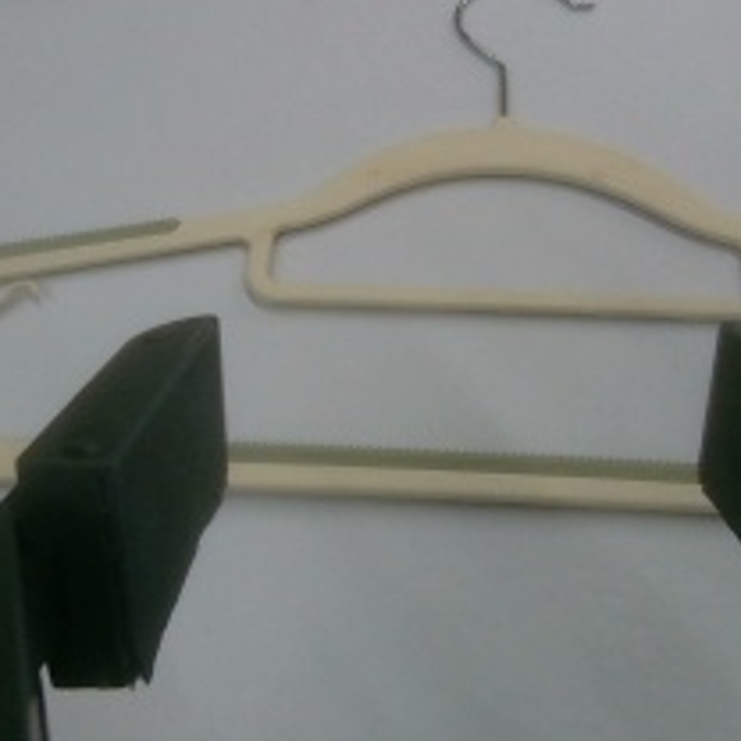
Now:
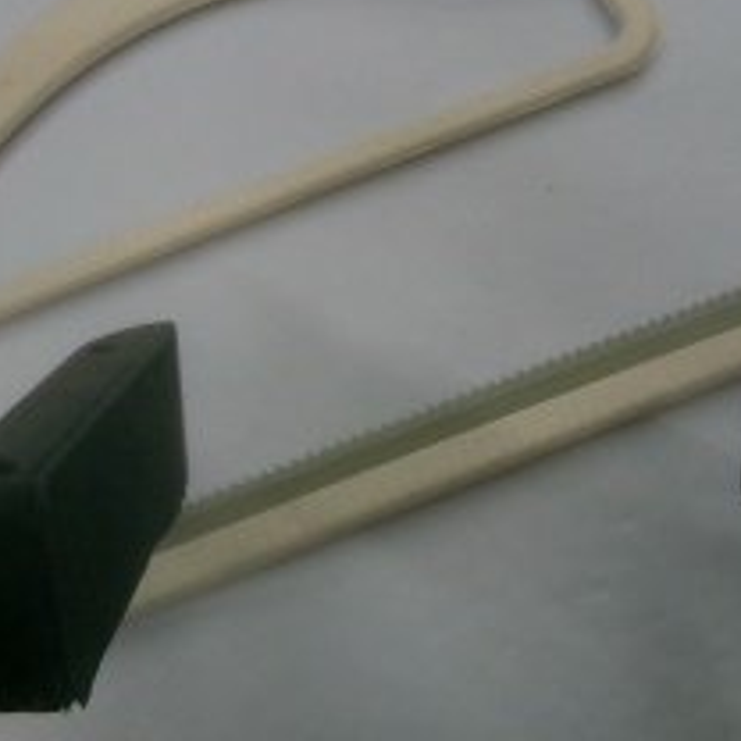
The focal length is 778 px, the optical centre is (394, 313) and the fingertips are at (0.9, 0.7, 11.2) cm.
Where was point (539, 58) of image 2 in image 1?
[697, 290]
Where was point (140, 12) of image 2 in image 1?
[469, 164]
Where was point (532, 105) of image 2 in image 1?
[682, 315]
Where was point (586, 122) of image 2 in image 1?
[711, 339]
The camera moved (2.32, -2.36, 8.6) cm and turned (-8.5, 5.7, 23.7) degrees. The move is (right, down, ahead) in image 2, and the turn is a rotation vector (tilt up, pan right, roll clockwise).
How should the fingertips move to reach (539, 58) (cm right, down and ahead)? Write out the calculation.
In image 1: (697, 290)
Lens distortion: small
Without the rotation = (697, 290) rotated by (8.5, -5.7, -23.7) degrees = (562, 74)
Disparity in x = 562 - 539 = 23 px
Pixels from centre = 562 - 394 = 168 px
Depth = (focal length * move right - pixels from centre * move ahead) / disparity = (778 * 2.32 - 168 * 8.6) / 23 = (1804.96 - 1444.8) / 23 = 360.16 / 23 = 15.7 cm
Right of the camera = (x - centre x) * depth / focal length = (539 - 394) * 15.7 / 778 = 2.9 cm
Down from the camera = (y - centre y) * depth / focal length = (58 - 313) * 15.7 / 778 = -5.1 cm
From the fingertips = (right, down, depth) - fingertips = (2.9, -5.1, 15.7) - (0.9, 0.7, 11.2) = (2.0, -5.8, 4.5) cm
Is that point where the fingertips would close? no
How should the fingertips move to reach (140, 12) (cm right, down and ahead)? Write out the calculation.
In image 1: (469, 164)
Lens distortion: small
Without the rotation = (469, 164) rotated by (8.5, -5.7, -23.7) degrees = (302, 41)
Disparity in x = 302 - 140 = 162 px
Pixels from centre = 302 - 394 = -92 px
Depth = (focal length * move right - pixels from centre * move ahead) / disparity = (778 * 2.32 - (-92) * 8.6) / 162 = (1804.96 - (-791.2)) / 162 = 2596.16 / 162 = 16.0 cm
Right of the camera = (x - centre x) * depth / focal length = (140 - 394) * 16.0 / 778 = -5.2 cm
Down from the camera = (y - centre y) * depth / focal length = (12 - 313) * 16.0 / 778 = -6.2 cm
From the fingertips = (right, down, depth) - fingertips = (-5.2, -6.2, 16.0) - (0.9, 0.7, 11.2) = (-6.1, -6.9, 4.8) cm
Is that point where the fingertips would close? no
